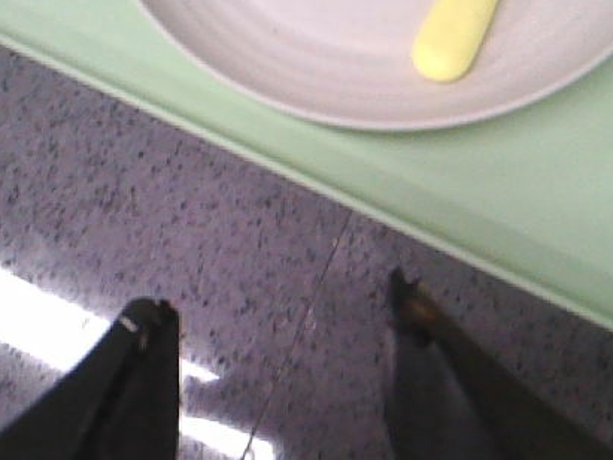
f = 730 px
How much farther forward along the gripper's axis is the rectangular light green tray at (598, 197) than the fingertips?
(A) 0.03 metres (B) 0.07 metres (C) 0.02 metres (D) 0.14 metres
-> D
Left/right offset of the rectangular light green tray at (598, 197) with respect to the end effector?
(A) left 0.11 metres (B) right 0.11 metres
-> B
